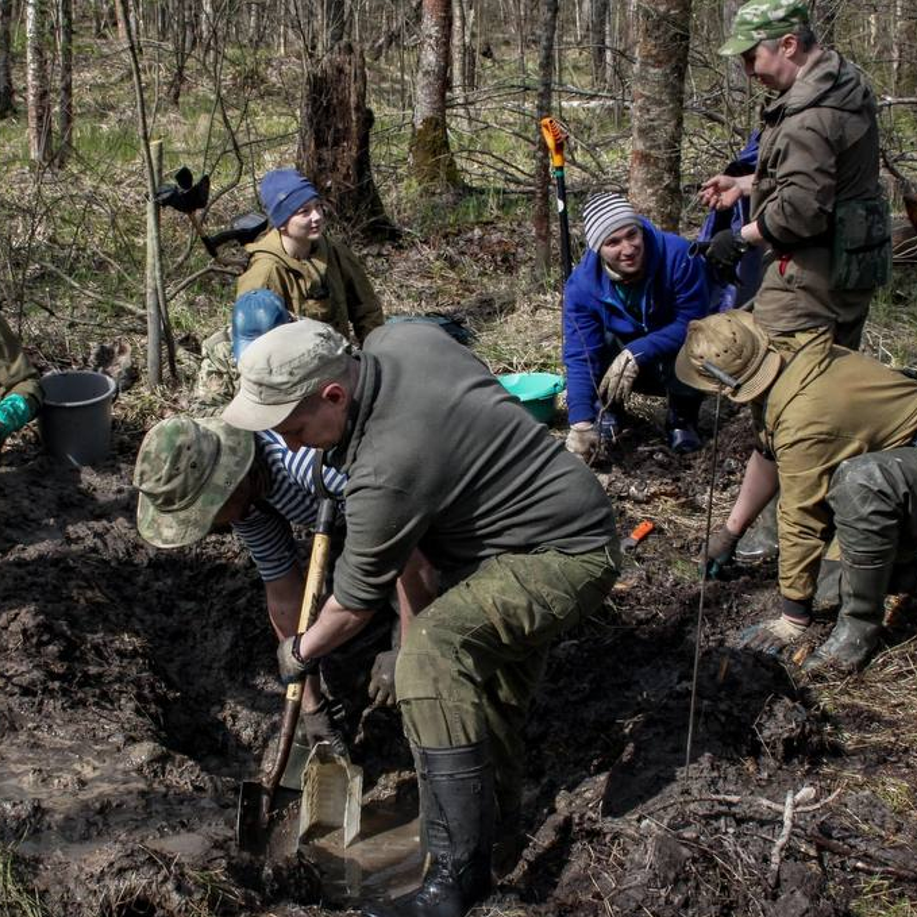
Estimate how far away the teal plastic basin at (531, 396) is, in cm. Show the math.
Edge pixels: (497, 378), (563, 378)
True span: about 32.6 cm
Span in pixels = 563 - 497 = 66 px
Focal length: about 1220 px
Distance from the camera = focal length * true span / span in pixels = 1220 * 32.6 / 66 = 602.6 cm
